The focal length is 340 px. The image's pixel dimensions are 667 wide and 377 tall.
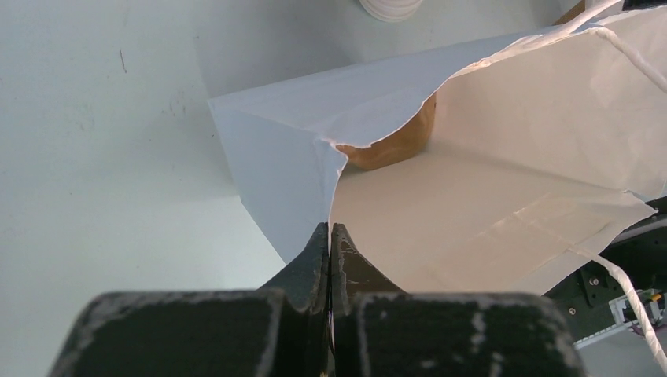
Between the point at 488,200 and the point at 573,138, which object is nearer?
the point at 573,138

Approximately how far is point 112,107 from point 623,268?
2.281ft

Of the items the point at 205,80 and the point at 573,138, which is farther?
the point at 205,80

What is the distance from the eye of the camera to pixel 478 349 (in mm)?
30

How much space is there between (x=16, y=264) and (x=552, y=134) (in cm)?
49.1

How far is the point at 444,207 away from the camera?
0.275 m

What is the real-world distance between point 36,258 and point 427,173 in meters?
0.394

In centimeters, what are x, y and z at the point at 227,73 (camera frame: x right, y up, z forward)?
(-12.6, 13.6, 39.4)

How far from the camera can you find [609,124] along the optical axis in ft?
0.700

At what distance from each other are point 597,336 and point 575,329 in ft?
0.133

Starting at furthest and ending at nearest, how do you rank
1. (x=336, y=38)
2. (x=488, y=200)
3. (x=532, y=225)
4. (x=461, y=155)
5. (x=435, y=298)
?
(x=336, y=38), (x=461, y=155), (x=488, y=200), (x=532, y=225), (x=435, y=298)

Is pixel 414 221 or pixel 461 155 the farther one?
pixel 461 155

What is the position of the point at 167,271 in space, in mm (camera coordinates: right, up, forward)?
(-179, -87, 358)

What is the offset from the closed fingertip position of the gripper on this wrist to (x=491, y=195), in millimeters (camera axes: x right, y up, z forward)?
(126, 13, 119)

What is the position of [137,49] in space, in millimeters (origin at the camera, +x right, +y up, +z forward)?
(-221, 156, 373)

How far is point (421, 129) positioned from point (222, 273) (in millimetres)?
267

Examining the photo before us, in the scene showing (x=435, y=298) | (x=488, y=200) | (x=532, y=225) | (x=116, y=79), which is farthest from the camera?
(x=116, y=79)

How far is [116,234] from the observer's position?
350 mm

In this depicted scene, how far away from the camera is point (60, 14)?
1.177 ft

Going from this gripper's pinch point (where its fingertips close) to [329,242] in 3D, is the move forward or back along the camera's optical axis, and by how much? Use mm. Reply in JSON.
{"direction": "back", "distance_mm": 30}

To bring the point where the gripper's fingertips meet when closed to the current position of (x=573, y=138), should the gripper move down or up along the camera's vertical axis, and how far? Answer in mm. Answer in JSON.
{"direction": "up", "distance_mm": 54}

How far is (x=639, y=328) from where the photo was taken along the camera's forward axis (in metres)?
0.488

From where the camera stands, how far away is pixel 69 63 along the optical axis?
1.167 feet

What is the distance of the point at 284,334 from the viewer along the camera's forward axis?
37 mm

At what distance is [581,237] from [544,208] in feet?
0.105

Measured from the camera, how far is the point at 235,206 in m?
0.381

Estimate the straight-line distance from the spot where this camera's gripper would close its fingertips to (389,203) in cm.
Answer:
15.9
